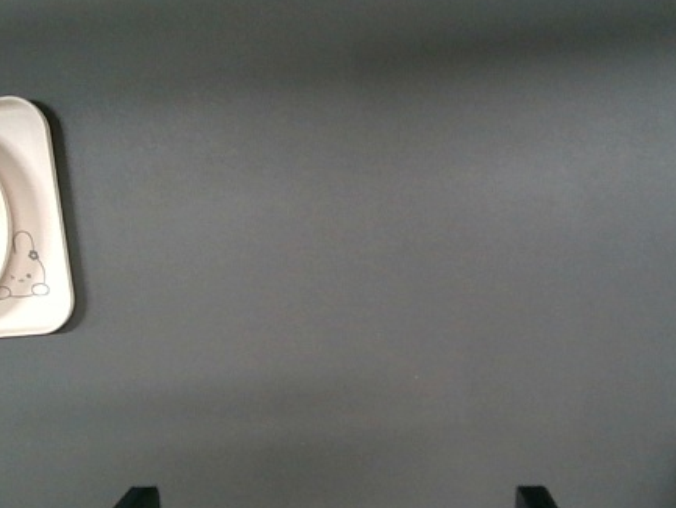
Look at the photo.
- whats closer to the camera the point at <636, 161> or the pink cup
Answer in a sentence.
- I can't spot any pink cup.
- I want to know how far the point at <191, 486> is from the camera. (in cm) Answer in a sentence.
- The camera is 57.9 centimeters from the point at <191, 486>.
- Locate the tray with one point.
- <38, 166>
